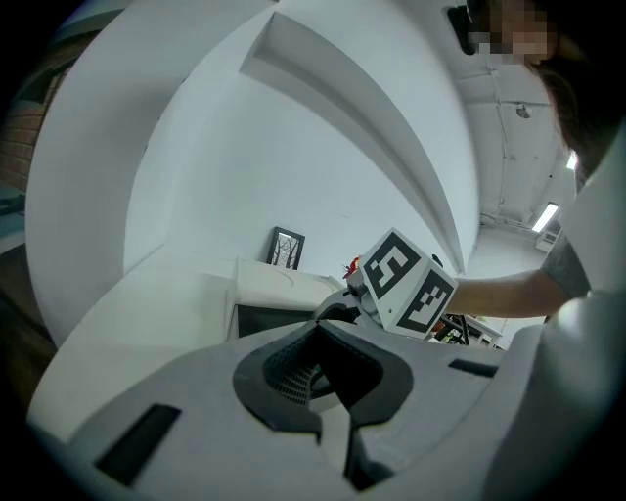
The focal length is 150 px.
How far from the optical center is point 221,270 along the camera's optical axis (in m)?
0.372

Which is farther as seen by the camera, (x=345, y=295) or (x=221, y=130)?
(x=221, y=130)

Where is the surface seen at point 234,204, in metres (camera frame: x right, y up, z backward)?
(-0.236, 0.131, -0.396)

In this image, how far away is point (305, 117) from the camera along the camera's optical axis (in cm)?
40.7

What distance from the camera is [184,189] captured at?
313 mm

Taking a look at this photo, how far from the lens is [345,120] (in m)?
0.475

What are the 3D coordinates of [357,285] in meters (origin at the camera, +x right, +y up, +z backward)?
(0.048, -0.040, -0.158)

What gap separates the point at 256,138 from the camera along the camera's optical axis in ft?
1.198

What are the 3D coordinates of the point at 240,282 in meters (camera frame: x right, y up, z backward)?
(-0.103, -0.046, -0.189)

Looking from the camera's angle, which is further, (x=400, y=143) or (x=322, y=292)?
(x=400, y=143)

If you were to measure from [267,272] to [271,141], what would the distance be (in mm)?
397

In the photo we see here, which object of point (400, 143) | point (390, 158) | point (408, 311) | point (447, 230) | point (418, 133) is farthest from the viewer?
point (447, 230)

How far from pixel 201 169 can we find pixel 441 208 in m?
1.477

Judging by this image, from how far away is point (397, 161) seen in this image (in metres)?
0.677

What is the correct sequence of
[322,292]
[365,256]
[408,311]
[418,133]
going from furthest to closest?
[418,133]
[322,292]
[365,256]
[408,311]

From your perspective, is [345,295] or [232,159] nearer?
[345,295]

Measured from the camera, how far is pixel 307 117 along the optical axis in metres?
0.410

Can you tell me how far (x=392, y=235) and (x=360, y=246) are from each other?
1.883 ft

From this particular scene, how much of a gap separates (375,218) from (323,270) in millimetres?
368

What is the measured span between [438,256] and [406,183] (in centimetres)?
128.6

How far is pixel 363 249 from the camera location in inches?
28.15

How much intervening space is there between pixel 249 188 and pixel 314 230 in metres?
0.267

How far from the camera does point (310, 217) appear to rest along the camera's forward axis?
0.528 m
